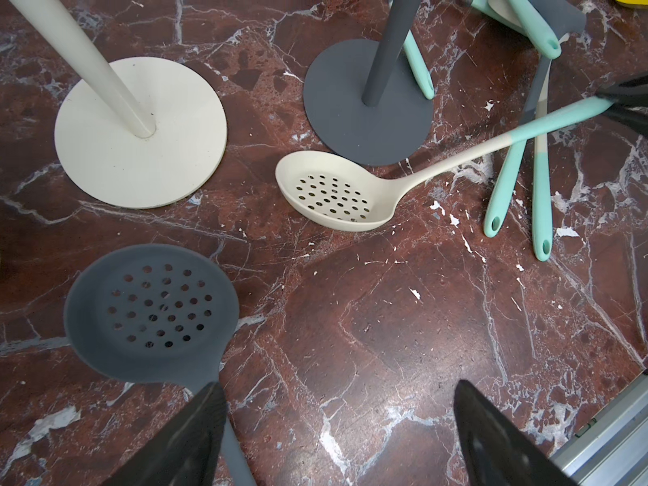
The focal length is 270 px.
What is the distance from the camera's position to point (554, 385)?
0.818 ft

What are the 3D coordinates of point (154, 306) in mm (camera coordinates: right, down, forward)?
(-125, 44, 210)

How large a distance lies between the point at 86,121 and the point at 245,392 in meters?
0.258

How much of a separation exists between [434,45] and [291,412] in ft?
1.285

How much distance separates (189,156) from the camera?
0.255m

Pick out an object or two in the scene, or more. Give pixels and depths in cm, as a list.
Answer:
- cream skimmer [333,189]: 23.7 cm

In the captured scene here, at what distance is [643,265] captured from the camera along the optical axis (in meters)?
0.283

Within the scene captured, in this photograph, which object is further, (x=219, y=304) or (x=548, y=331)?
(x=548, y=331)

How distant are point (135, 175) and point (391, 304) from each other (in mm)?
251

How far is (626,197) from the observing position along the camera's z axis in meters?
0.299

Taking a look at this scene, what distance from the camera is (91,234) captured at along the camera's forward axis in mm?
241

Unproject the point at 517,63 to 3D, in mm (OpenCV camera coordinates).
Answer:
(240, -207, 320)

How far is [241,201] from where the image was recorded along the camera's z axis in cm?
25.7

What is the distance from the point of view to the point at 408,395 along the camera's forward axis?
237 millimetres

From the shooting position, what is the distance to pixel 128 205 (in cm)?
24.3

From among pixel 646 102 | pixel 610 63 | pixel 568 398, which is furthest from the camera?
pixel 610 63

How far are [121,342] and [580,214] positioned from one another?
45.4cm

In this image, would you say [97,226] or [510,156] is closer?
[97,226]
